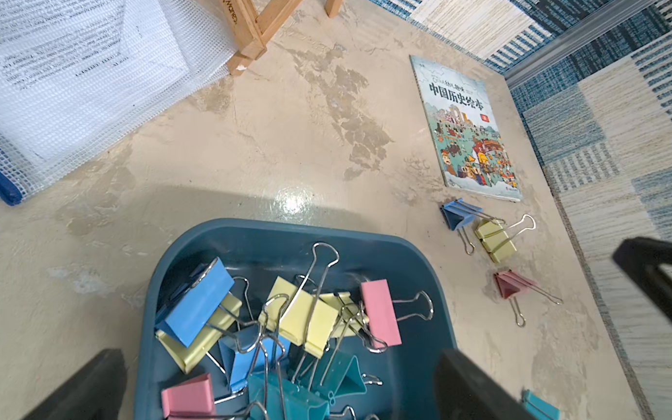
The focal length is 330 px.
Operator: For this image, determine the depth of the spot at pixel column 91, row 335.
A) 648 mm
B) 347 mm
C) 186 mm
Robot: C) 186 mm
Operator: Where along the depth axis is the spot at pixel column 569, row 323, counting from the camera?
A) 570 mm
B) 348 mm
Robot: A) 570 mm
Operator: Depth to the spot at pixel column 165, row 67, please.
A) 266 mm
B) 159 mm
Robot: A) 266 mm
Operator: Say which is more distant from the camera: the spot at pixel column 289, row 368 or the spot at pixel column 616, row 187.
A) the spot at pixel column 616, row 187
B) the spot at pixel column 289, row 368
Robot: A) the spot at pixel column 616, row 187
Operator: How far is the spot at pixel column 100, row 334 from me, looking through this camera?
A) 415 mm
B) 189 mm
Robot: B) 189 mm
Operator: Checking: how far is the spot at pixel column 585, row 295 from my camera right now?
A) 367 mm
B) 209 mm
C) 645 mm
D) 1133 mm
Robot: C) 645 mm
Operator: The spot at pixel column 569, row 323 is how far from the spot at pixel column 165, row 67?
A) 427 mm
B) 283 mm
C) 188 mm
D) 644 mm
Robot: D) 644 mm
